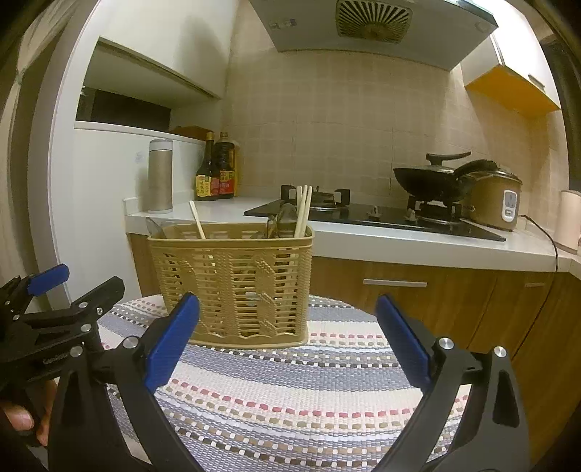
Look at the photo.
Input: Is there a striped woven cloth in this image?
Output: yes
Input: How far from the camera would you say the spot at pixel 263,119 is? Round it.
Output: 95 centimetres
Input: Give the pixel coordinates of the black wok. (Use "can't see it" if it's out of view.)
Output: 432,180
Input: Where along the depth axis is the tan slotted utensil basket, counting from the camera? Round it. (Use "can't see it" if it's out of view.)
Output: 23 centimetres
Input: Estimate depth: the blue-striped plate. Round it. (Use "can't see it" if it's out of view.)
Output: can't see it
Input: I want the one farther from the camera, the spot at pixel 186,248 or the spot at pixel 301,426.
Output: the spot at pixel 186,248
